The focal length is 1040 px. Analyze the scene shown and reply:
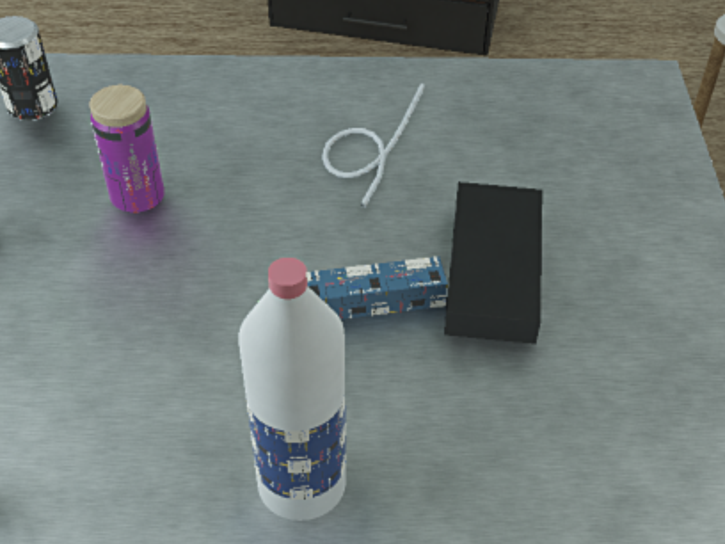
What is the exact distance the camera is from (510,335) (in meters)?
1.158

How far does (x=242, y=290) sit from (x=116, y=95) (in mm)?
266

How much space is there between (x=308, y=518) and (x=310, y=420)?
165 millimetres

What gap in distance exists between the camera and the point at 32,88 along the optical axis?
138.1cm

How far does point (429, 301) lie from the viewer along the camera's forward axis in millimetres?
1191

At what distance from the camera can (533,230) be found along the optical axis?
123.2cm

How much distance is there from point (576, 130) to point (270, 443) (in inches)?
28.10

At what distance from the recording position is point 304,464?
0.939 meters

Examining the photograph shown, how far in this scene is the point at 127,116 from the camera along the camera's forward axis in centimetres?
119.5

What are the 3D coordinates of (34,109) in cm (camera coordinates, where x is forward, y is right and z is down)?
(140.4, -43.1, -21.3)

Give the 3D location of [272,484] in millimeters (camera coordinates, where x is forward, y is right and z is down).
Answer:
(975, -85, 200)

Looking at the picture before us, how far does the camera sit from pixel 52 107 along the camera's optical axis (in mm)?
1423

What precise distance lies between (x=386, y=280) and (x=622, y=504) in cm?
35.8

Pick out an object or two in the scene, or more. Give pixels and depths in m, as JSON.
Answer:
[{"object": "box", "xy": [496, 264], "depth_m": 1.194}, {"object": "can", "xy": [22, 68], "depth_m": 1.356}]

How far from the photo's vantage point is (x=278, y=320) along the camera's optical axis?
0.827m
